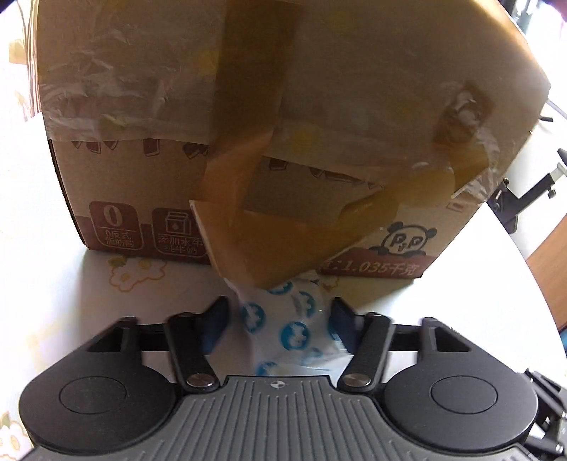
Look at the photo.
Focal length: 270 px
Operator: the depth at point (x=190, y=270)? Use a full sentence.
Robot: Point (x=190, y=270) sits 182 mm from the camera.
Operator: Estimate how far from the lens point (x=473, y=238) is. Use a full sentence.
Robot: The picture puts point (x=473, y=238) at a depth of 306 mm.
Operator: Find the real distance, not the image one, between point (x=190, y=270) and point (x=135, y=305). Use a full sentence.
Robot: The vector from point (x=190, y=270) to point (x=135, y=305) has a length of 47 mm.
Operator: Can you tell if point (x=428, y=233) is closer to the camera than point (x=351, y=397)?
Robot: no
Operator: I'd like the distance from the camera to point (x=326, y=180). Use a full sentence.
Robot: The distance between the lens and point (x=326, y=180) is 128 mm.
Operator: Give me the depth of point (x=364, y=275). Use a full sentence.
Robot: The camera sees point (x=364, y=275) at a depth of 207 mm.
